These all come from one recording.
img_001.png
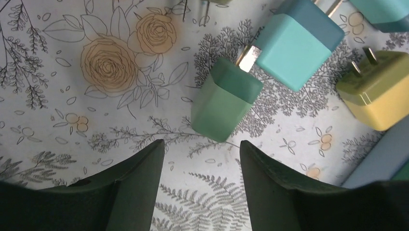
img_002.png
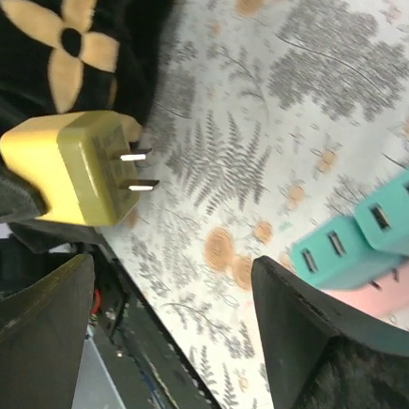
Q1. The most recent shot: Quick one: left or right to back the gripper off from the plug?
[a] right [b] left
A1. a

